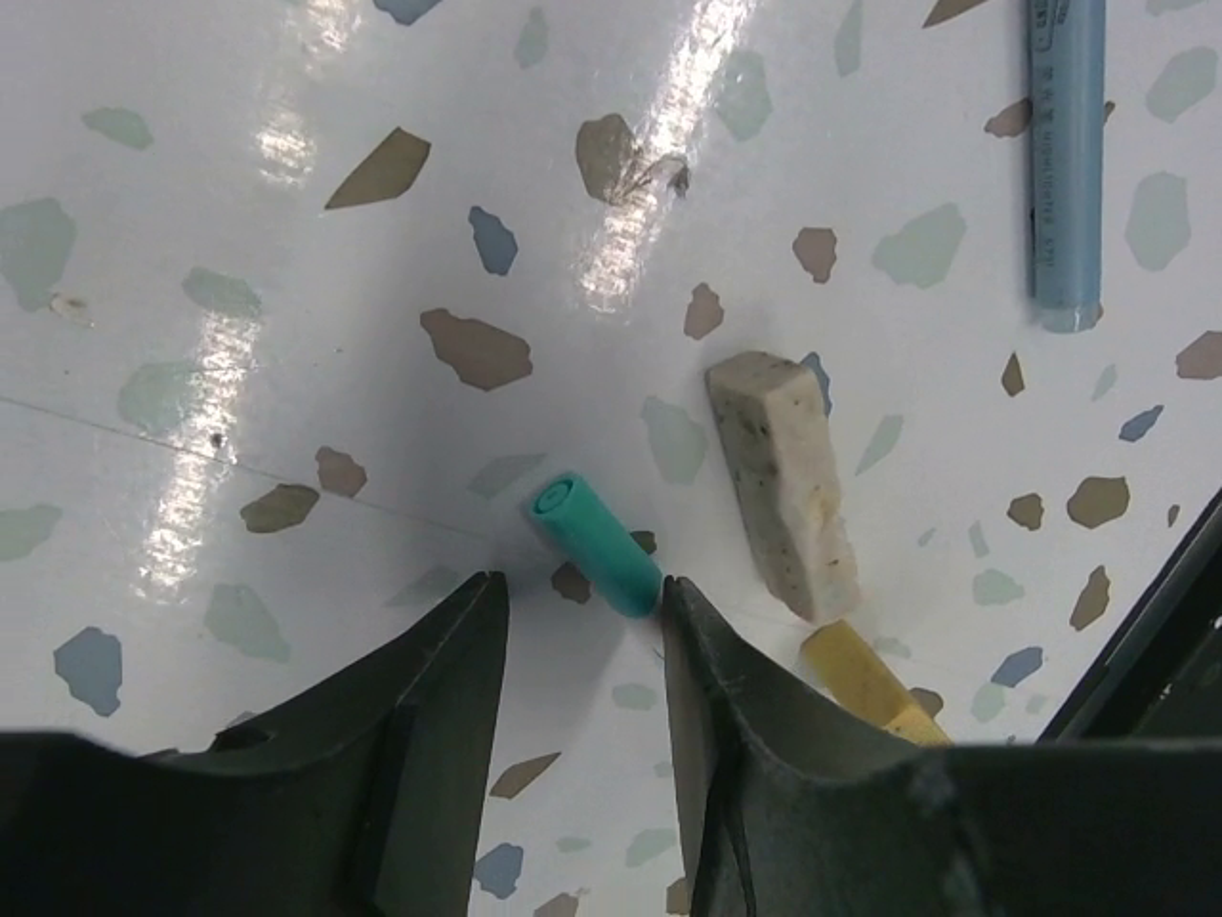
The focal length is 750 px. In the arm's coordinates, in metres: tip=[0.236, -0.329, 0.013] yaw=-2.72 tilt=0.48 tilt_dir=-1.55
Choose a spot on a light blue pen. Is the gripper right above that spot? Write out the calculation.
Light blue pen: at (1079, 37)
Going straight down, the gripper lands at: (581, 583)
Error right in the picture ~ 0.088 m
Error up in the picture ~ 0.100 m
Picture right, in the arm's axes = (cos(yaw), sin(yaw)) = (cos(-2.72), sin(-2.72)) = (-0.912, -0.409)
Picture up, in the arm's axes = (-sin(yaw), cos(yaw)) = (0.409, -0.912)
Move = error right * picture right + error up * picture up = 0.088 * (-0.912, -0.409) + 0.100 * (0.409, -0.912) = (-0.039, -0.127) m
Target = tip + move = (0.236, -0.329) + (-0.039, -0.127) = (0.197, -0.456) m
Distance to move = sqrt((-0.039)**2 + (-0.127)**2) = 0.133 m
Lined up (within 0.02 m)? 0.133 >= 0.02, so no
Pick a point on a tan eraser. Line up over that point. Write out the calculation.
Tan eraser: at (766, 396)
Going straight down, the gripper lands at: (581, 583)
Error right in the picture ~ 0.031 m
Error up in the picture ~ 0.042 m
Picture right, in the arm's axes = (cos(yaw), sin(yaw)) = (cos(-2.72), sin(-2.72)) = (-0.912, -0.409)
Picture up, in the arm's axes = (-sin(yaw), cos(yaw)) = (0.409, -0.912)
Move = error right * picture right + error up * picture up = 0.031 * (-0.912, -0.409) + 0.042 * (0.409, -0.912) = (-0.011, -0.051) m
Target = tip + move = (0.236, -0.329) + (-0.011, -0.051) = (0.225, -0.380) m
Distance to move = sqrt((-0.011)**2 + (-0.051)**2) = 0.052 m
Lined up to begin with (within 0.02 m)? 0.052 >= 0.02, so no
